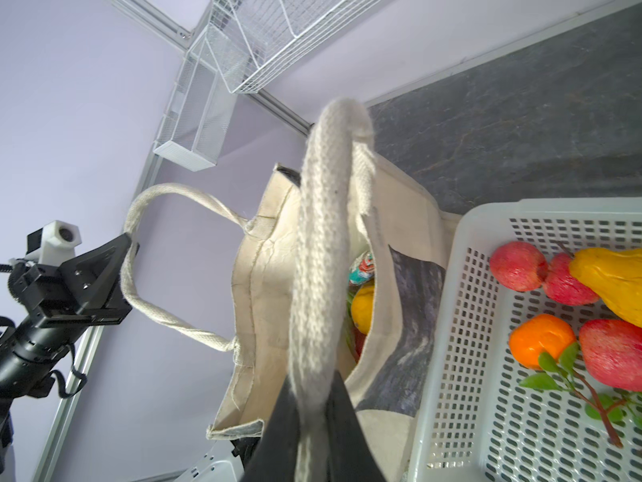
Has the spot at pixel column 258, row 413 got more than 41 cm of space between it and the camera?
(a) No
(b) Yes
(a)

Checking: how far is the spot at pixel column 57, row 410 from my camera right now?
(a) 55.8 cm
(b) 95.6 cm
(a)

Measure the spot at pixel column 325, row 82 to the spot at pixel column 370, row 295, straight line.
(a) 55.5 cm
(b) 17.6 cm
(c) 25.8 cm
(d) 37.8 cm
(a)

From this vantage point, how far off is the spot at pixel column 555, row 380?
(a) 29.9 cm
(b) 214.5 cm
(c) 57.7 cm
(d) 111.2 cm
(a)

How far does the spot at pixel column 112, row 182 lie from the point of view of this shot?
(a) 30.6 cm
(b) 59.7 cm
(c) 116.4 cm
(b)

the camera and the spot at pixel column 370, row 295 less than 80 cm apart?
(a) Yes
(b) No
(a)

